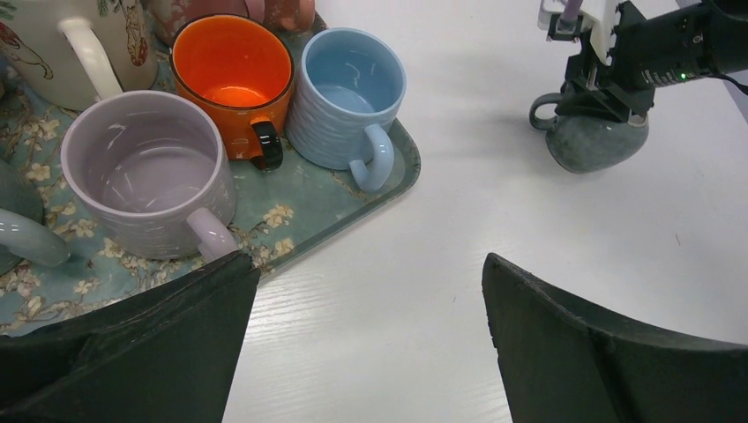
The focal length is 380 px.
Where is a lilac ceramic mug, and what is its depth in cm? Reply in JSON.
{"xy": [144, 160], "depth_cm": 31.2}
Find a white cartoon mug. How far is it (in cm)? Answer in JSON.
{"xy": [76, 43], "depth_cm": 23.9}
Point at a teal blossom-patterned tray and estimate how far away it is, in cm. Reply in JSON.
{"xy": [302, 202], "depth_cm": 35.0}
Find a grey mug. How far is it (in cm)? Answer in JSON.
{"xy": [29, 242], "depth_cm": 22.2}
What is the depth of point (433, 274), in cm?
37.0
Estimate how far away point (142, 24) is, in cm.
29.7
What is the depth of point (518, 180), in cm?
44.6
